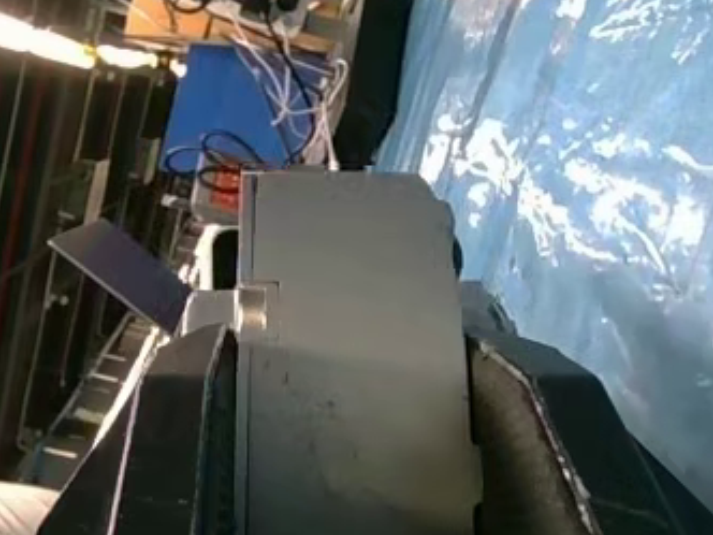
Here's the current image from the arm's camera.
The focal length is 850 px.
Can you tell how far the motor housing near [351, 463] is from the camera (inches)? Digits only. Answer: 3.4
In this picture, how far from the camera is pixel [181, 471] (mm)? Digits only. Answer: 67
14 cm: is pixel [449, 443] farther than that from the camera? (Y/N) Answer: N
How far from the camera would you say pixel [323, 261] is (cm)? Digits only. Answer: 9.4
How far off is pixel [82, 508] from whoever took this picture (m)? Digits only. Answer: 0.068
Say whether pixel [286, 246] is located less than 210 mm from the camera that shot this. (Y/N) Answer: Y
